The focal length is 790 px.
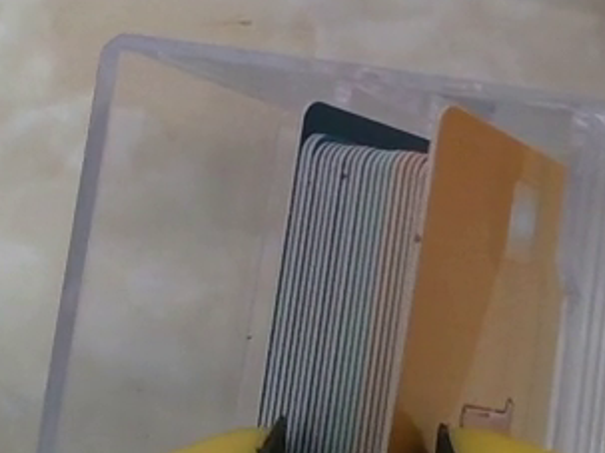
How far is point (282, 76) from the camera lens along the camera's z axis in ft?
0.561

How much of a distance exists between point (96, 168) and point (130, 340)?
0.129 feet

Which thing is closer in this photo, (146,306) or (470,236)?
(470,236)

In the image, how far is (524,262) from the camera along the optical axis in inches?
4.78

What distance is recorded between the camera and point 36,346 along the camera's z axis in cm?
18.4

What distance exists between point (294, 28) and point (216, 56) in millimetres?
19

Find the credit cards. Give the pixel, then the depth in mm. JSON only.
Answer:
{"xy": [346, 282], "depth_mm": 93}

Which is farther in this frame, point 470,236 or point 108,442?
point 108,442

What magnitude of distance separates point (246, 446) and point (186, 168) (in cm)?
9.9

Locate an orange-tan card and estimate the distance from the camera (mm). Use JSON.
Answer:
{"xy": [488, 282], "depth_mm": 108}

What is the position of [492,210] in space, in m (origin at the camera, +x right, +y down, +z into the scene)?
(0.026, -0.002, 0.106)

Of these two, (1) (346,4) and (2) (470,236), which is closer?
(2) (470,236)

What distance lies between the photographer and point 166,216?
0.580 ft

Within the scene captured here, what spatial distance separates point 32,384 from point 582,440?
0.392 ft

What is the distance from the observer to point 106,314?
0.590ft

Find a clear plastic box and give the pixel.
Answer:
[174, 242]

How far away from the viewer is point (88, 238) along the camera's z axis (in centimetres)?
18.2

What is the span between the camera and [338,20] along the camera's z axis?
0.552 ft

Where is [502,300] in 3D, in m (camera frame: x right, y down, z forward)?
(0.029, 0.011, 0.113)

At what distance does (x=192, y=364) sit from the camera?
174 millimetres
